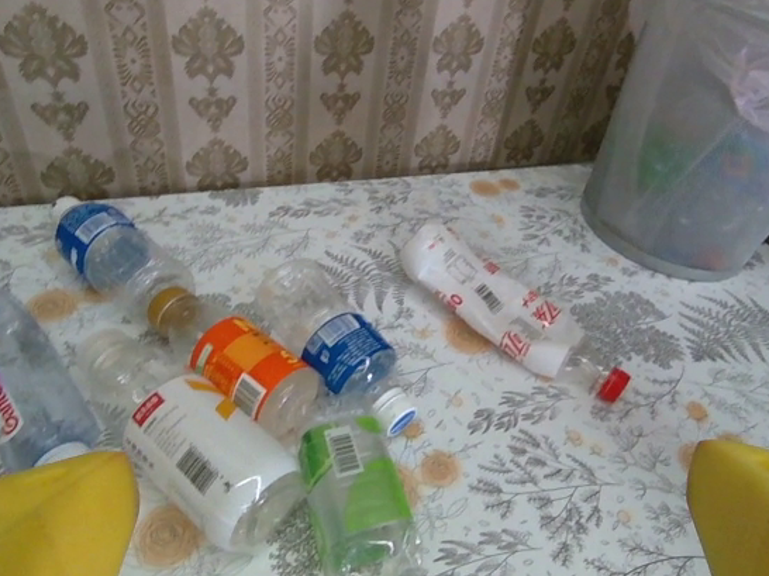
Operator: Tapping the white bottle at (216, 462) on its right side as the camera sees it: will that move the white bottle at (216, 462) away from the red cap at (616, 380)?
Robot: Yes.
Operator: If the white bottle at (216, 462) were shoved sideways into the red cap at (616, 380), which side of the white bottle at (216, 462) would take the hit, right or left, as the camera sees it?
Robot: Right.
